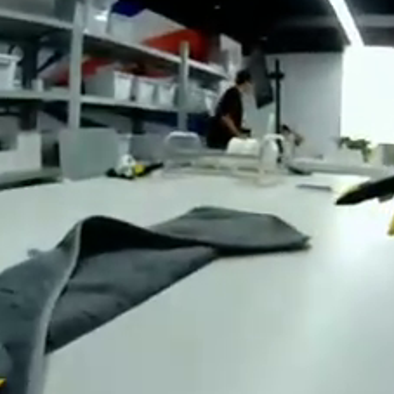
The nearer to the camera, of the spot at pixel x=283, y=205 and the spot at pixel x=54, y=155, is the spot at pixel x=283, y=205.
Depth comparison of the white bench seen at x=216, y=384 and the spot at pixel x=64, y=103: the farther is the spot at pixel x=64, y=103.
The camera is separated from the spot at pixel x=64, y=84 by three hundred twenty-four centimetres.
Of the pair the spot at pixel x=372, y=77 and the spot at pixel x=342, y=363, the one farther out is the spot at pixel x=372, y=77.
